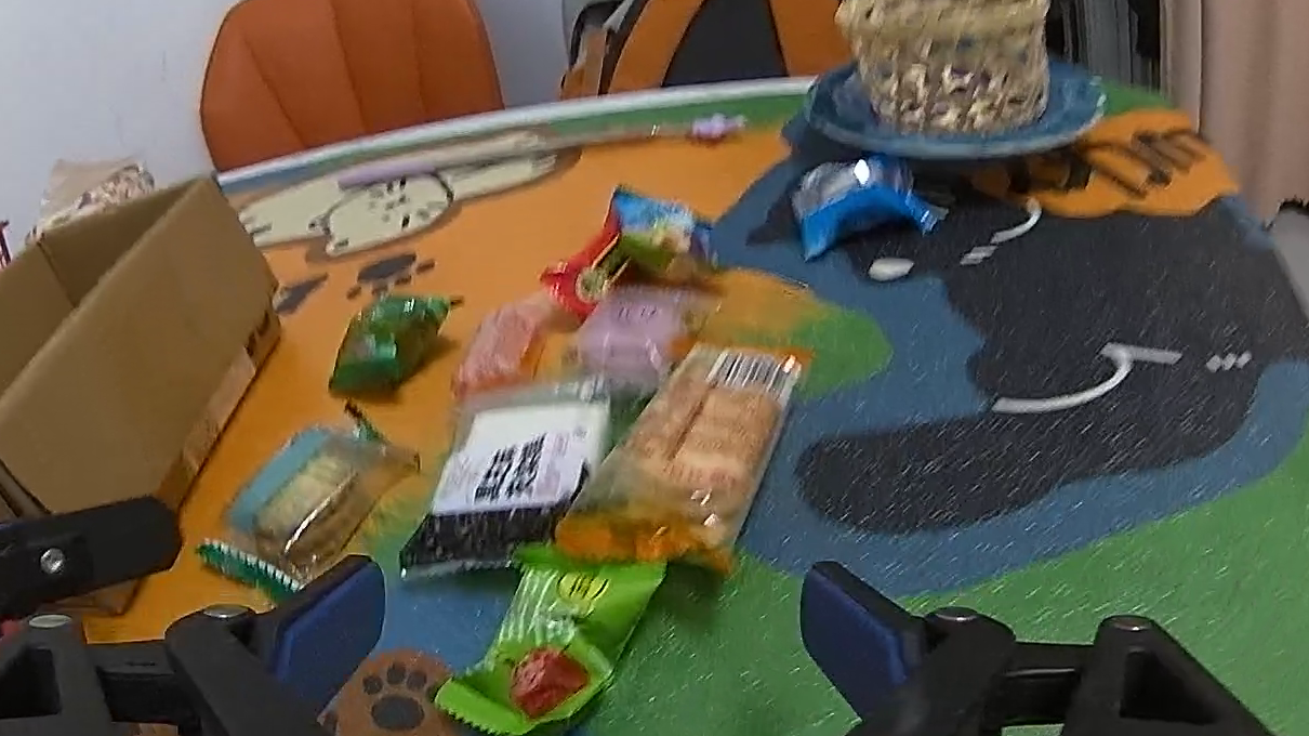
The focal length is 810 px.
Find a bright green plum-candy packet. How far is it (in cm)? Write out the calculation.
Position in the image: (563, 635)
Opposite edges: (508, 611), (612, 672)
Apparent size = √((612 - 508)² + (672 - 611)²) = 121 px
True size ≈ 3.1 cm
Distance = focal length · true size / apparent size = 810 · 3.1 / 121 = 20.8 cm
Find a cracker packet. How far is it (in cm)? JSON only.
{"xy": [671, 494], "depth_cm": 20.9}
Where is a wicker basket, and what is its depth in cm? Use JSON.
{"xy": [947, 49], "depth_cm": 32.2}
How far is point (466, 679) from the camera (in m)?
0.195
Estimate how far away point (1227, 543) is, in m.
0.173
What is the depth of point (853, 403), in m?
0.266
